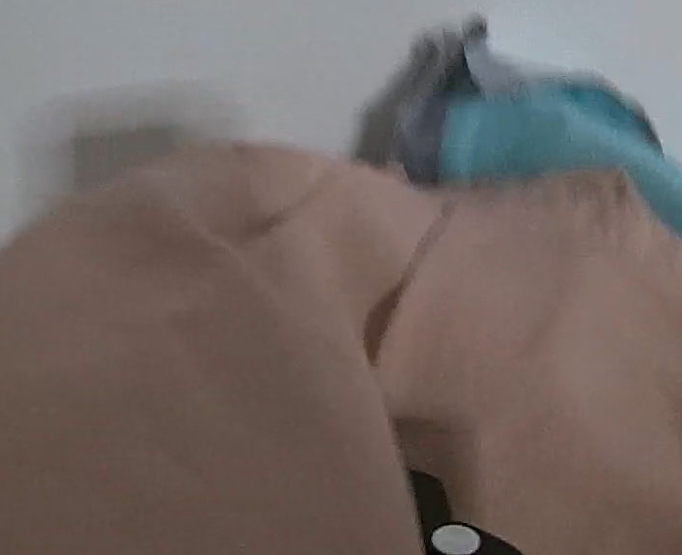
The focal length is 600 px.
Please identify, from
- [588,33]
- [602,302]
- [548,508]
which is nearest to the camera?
[548,508]

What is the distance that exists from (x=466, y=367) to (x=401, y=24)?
0.529 feet

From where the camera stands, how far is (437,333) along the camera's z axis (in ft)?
0.45

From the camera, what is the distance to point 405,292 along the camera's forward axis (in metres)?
0.14

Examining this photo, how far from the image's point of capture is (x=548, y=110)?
21.5cm

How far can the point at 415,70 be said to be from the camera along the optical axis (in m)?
0.24

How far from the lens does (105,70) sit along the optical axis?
30.9 centimetres

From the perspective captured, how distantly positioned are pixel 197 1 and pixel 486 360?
0.22m

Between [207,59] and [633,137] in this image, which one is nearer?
[633,137]

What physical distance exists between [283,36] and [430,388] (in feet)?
0.63

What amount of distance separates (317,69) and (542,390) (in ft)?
0.62

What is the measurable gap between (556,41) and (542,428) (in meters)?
0.16

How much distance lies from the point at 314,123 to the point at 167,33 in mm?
91

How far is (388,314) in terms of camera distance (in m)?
0.14

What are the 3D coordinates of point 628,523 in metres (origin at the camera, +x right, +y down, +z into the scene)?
(0.065, 0.054, 0.114)

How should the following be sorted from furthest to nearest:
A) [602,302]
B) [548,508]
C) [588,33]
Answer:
[588,33] > [602,302] > [548,508]

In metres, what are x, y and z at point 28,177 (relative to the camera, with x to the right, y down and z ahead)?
(-0.231, -0.075, 0.396)

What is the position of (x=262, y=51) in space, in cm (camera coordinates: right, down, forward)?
(-3.7, -10.7, 26.7)

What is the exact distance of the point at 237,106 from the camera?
0.29 meters

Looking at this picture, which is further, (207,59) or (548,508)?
(207,59)

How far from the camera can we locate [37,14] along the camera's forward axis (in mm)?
296

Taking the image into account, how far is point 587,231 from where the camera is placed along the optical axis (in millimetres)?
183
